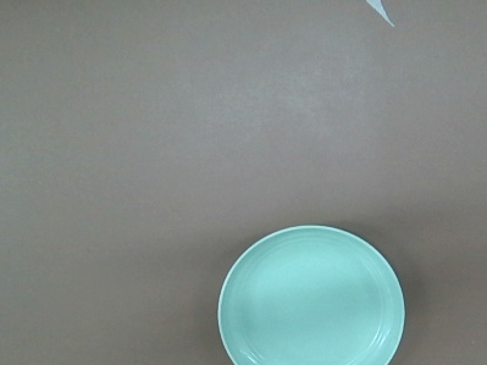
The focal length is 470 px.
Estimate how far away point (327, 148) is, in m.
0.494
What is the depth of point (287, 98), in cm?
48.3
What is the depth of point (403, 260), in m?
0.518
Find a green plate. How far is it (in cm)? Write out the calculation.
Position in the image: (311, 309)
Edge pixels: (219, 314), (404, 314)
Size in pixels = 404 − 219 = 185 px
Actual size ≈ 19.8 cm
Distance from the camera = focal length × actual size ÷ size in pixels = 470 × 19.8 ÷ 185 = 50.3 cm
